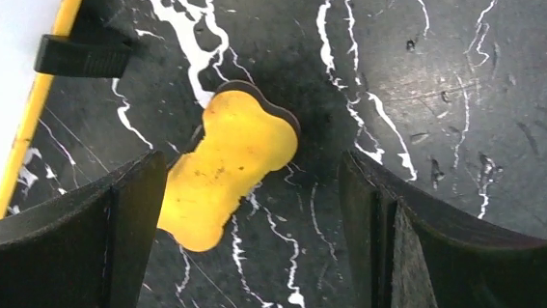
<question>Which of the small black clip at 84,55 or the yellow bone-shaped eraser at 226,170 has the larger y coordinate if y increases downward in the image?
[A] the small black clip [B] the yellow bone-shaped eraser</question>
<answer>B</answer>
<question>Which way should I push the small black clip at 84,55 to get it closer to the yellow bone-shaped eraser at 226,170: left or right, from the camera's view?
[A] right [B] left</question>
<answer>A</answer>
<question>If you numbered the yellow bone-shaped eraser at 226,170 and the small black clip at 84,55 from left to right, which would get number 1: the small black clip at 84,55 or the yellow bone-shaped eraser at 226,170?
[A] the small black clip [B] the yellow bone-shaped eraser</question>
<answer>A</answer>
